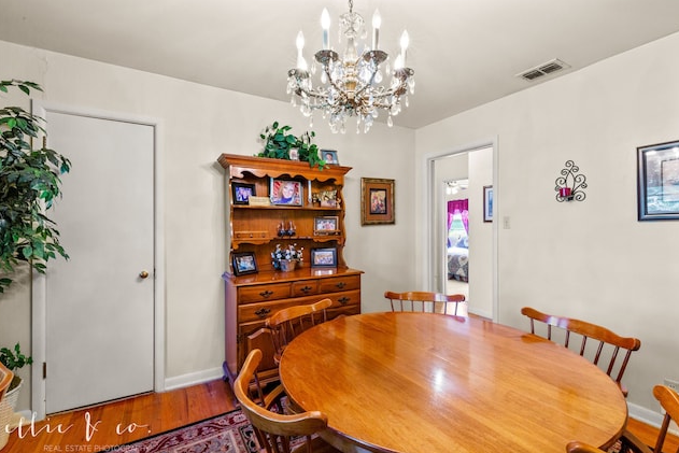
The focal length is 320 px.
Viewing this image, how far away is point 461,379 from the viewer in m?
1.21

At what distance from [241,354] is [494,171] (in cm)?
276

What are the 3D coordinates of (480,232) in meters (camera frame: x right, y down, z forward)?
(2.11, 0.10, 4.80)

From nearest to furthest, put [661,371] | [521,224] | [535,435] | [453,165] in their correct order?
[535,435] → [661,371] → [521,224] → [453,165]

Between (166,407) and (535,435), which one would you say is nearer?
(535,435)

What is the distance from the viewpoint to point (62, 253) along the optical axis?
202cm

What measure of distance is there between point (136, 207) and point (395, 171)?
105 inches

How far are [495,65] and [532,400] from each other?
2.32 metres

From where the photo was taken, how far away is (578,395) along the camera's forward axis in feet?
3.61

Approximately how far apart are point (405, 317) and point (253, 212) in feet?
5.47

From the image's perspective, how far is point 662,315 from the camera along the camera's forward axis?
6.84 feet

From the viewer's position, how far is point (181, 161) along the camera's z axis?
2.66m

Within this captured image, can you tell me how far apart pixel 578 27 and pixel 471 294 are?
369cm

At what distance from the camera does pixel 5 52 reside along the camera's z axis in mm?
2131

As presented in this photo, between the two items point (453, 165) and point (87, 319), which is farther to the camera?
point (453, 165)

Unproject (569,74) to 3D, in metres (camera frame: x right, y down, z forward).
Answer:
(1.81, -1.19, 2.52)

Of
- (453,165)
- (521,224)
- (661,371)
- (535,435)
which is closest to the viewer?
(535,435)

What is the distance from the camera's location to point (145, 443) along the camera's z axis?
1.96 m

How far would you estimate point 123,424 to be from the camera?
216 centimetres

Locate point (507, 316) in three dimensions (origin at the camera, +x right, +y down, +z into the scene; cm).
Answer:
(154, 83, 295)

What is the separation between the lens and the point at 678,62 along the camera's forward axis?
2018 mm

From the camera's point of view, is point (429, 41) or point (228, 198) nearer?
point (429, 41)

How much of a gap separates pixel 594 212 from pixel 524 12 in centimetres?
150
